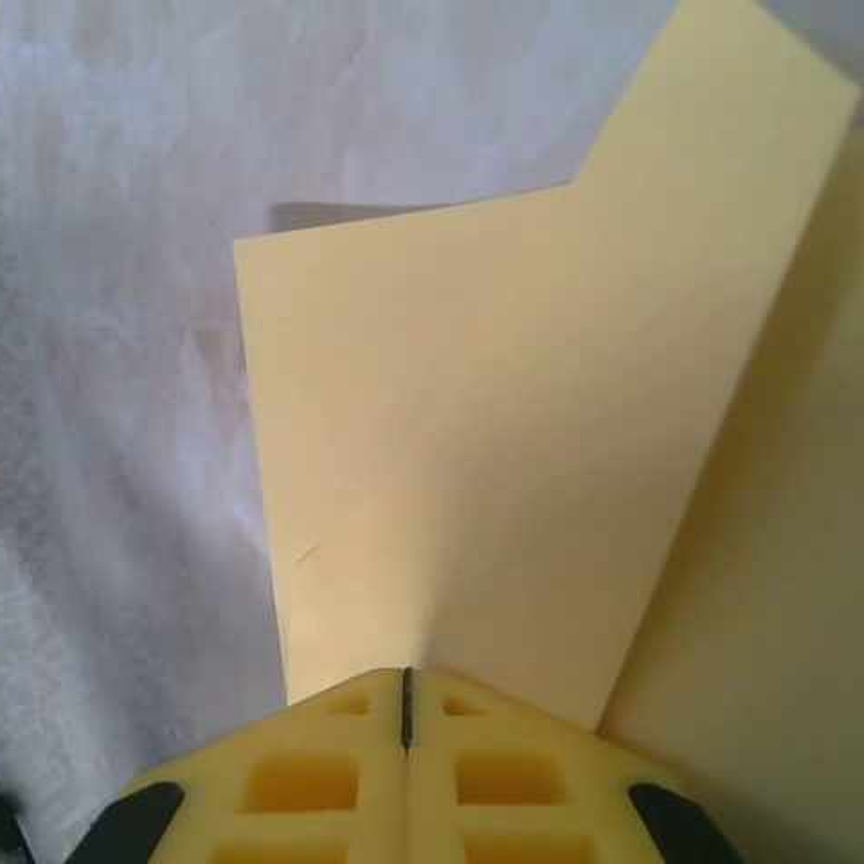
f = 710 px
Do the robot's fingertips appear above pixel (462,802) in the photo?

yes

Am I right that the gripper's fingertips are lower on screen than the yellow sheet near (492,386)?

yes

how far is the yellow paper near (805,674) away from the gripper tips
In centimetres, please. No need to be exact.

5

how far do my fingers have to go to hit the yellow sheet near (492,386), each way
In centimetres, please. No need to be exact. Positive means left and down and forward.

-1, -4, +0

